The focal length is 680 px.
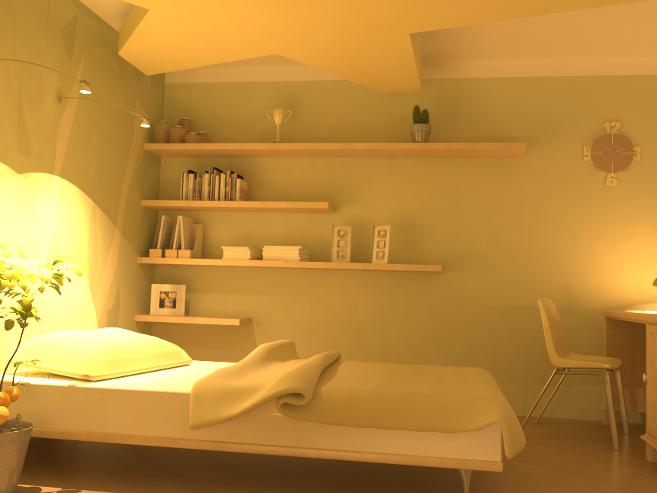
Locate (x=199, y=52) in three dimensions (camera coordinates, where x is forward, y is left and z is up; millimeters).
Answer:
(3947, 756, 1135)

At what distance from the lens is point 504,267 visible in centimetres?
458

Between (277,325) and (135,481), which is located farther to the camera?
(277,325)

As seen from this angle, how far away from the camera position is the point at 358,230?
15.6ft

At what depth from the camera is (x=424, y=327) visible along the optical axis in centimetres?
464

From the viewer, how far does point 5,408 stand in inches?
95.0

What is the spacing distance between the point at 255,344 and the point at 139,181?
1.40 metres

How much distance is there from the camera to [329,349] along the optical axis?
474 cm

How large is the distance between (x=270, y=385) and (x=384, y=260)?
2.09 m

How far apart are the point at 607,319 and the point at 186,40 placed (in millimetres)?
3076

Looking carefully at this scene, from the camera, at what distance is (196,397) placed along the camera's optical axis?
2.56 metres

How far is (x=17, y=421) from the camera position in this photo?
8.61 feet

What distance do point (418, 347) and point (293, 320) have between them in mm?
895

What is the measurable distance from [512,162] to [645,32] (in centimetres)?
112

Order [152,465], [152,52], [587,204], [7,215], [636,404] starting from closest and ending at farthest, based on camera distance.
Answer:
[152,465], [7,215], [152,52], [636,404], [587,204]

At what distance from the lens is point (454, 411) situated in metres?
2.41

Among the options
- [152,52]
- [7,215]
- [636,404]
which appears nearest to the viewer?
[7,215]

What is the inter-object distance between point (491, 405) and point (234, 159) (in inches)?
122

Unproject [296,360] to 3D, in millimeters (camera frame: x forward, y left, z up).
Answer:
(3525, 165, -593)

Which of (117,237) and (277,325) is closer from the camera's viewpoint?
(117,237)

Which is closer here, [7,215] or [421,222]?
[7,215]

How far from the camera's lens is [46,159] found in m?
3.59

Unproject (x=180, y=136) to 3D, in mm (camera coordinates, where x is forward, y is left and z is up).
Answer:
(4764, 1046, 772)
